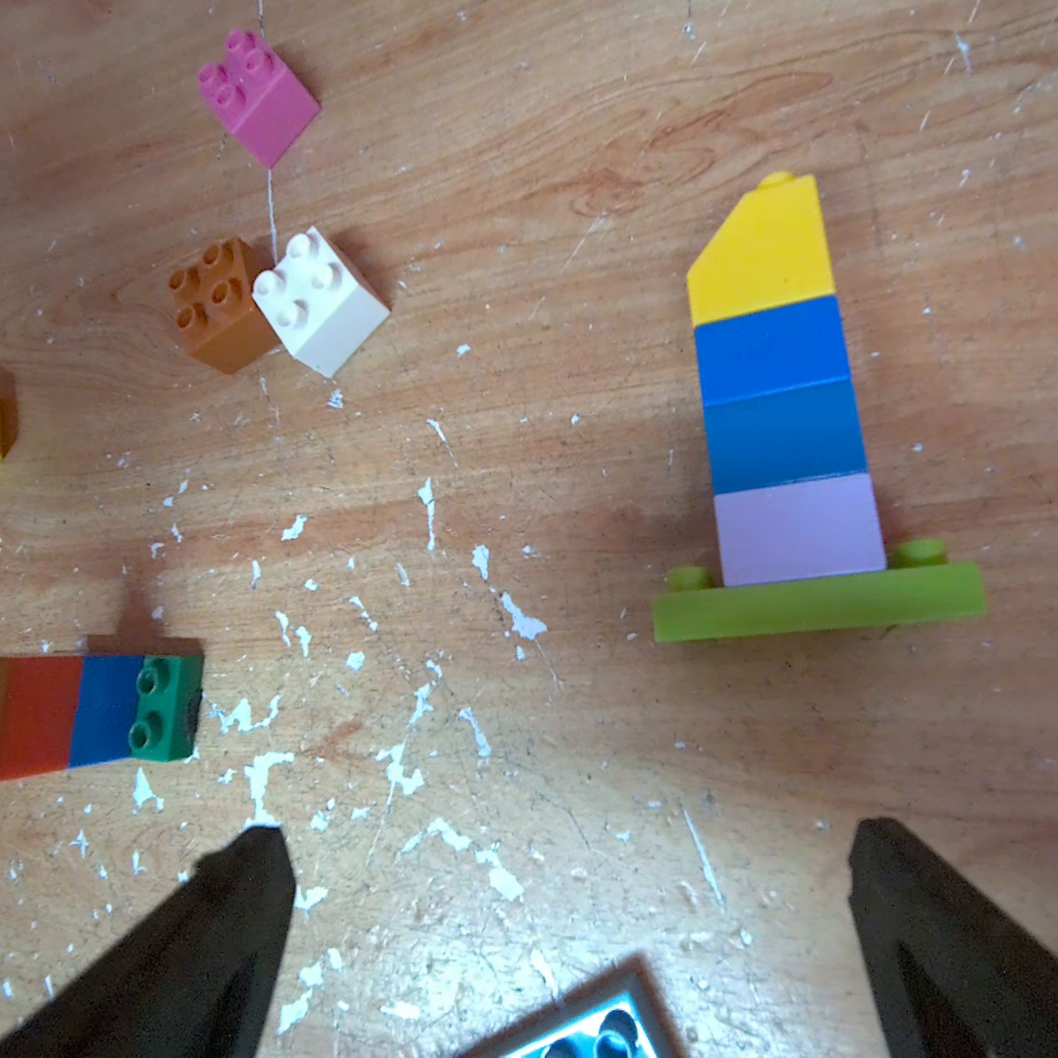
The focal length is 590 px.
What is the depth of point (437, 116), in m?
0.221
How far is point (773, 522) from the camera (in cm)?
12.8
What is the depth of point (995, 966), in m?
0.067
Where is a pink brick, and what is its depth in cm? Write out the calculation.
Position in the image: (255, 93)
Edges: (225, 127), (286, 66)
Size in the image = √((286 - 225)² + (127 - 66)²) = 86 px
Physical size ≈ 3.2 cm
Depth = focal length × physical size / size in the image = 590 × 3.2 / 86 = 22.0 cm
